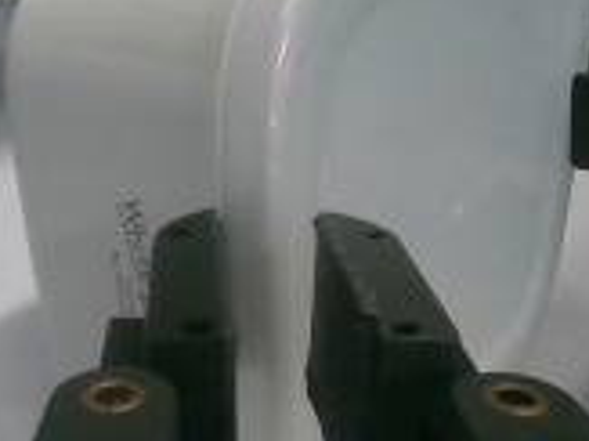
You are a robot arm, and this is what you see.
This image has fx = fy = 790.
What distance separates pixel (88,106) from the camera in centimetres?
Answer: 14.0 cm
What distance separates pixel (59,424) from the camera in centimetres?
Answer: 6.8 cm
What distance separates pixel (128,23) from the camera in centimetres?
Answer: 13.3 cm
